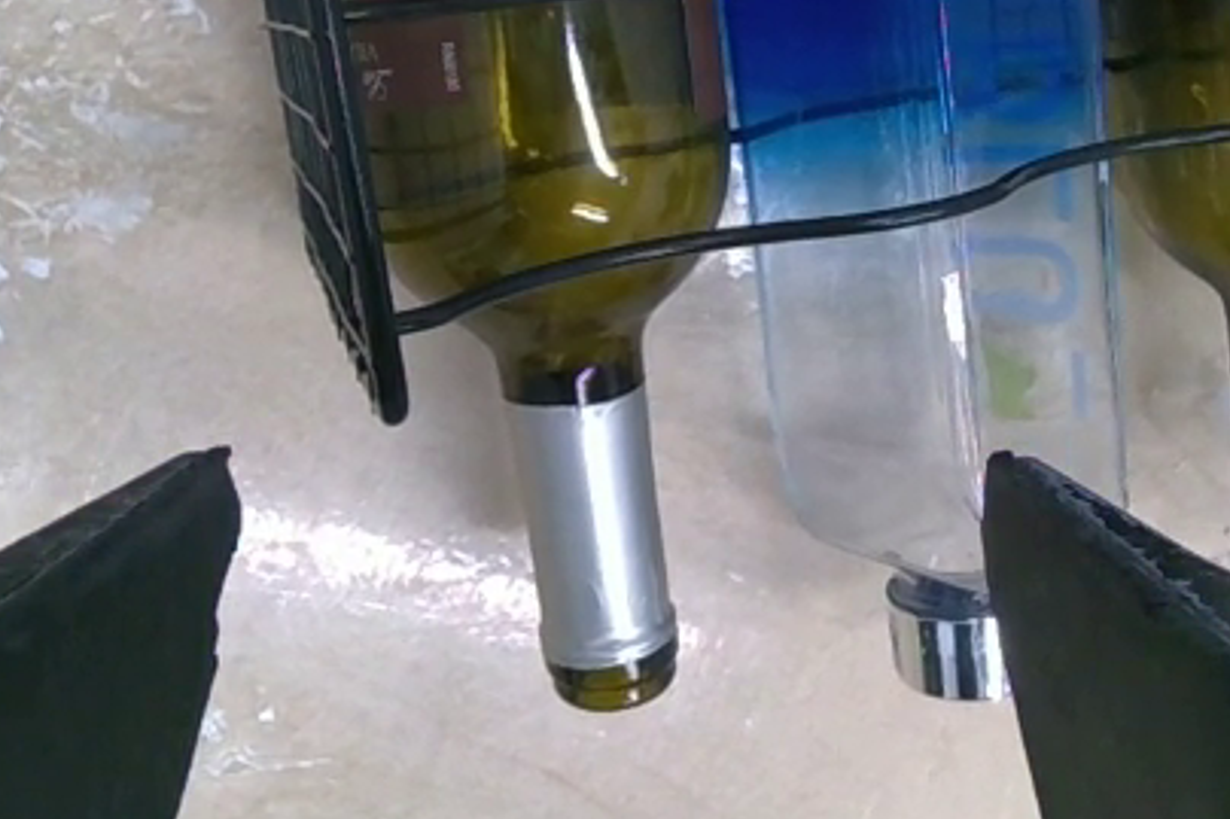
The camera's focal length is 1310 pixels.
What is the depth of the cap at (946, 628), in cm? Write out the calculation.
Physical span ≈ 2.6 cm
Endpoints: (946, 583), (946, 698)
Span in pixels = 698 - 583 = 115 px
Depth = focal length · physical span / span in pixels = 1310 · 2.6 / 115 = 29.6 cm
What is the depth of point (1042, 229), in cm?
27.7
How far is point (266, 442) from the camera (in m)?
0.297
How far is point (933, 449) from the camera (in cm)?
28.1
